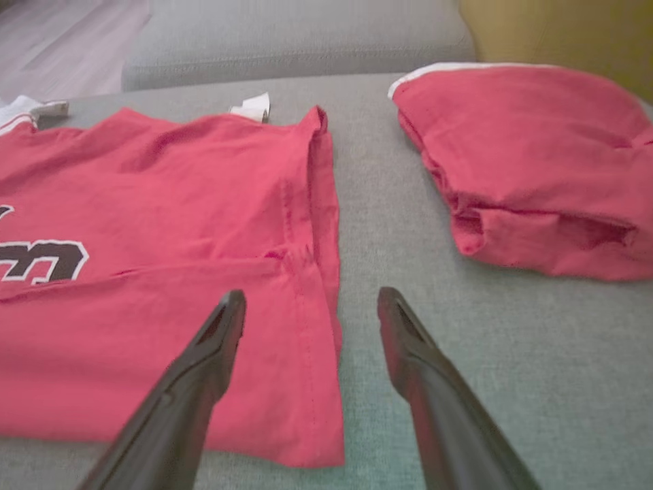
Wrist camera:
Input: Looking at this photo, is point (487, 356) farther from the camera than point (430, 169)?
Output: No.
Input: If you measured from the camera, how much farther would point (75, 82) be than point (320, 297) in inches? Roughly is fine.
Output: 42 inches.
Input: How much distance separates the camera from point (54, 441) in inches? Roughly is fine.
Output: 5 inches.
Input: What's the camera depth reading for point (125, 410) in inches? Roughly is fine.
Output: 6 inches.
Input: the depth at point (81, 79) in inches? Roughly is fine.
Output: 49 inches.
